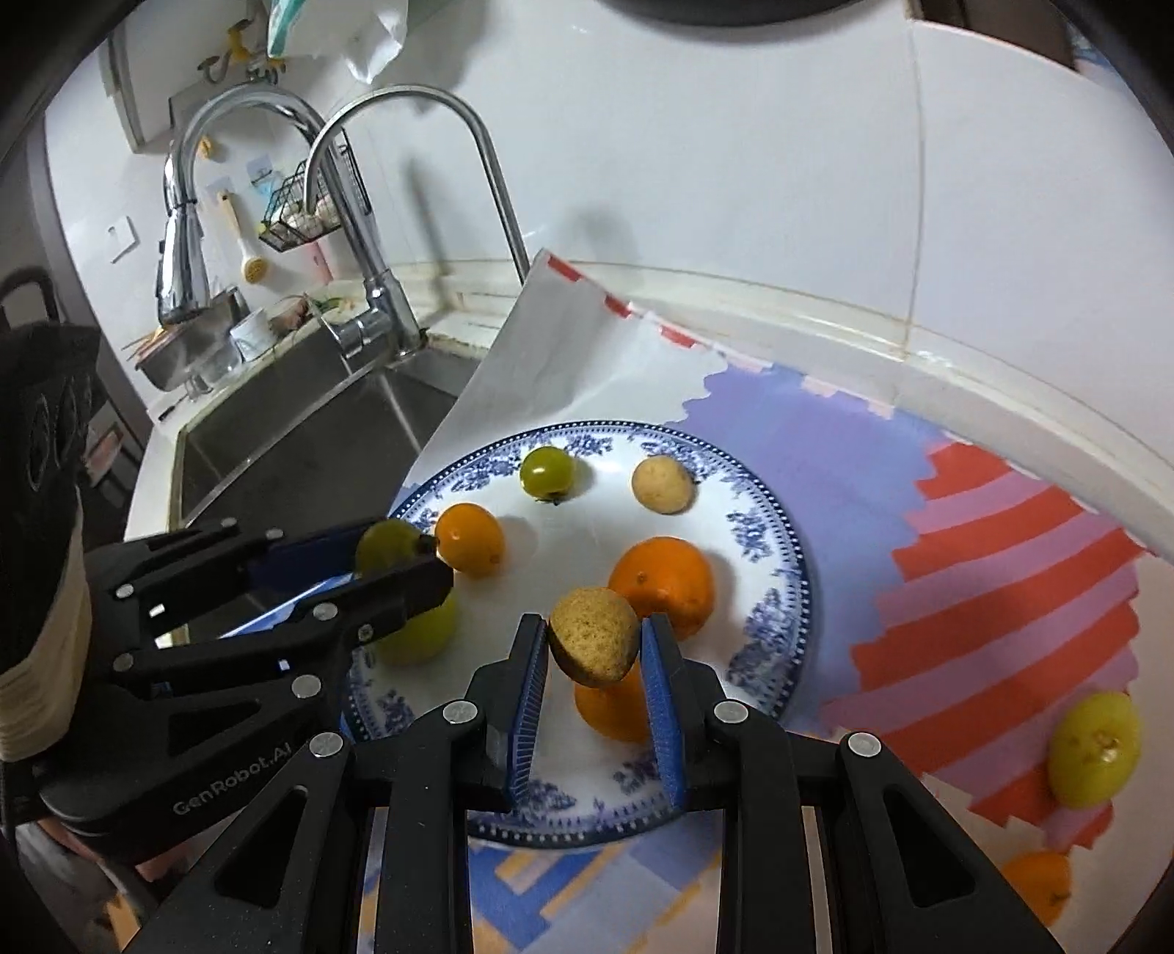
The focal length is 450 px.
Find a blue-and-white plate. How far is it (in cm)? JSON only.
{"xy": [593, 787], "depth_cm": 13.4}
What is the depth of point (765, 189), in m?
0.206
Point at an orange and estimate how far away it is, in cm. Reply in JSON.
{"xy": [662, 574], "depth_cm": 15.7}
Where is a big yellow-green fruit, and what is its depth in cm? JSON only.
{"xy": [389, 541], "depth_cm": 14.4}
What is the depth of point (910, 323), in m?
0.201
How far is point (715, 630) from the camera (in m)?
0.170
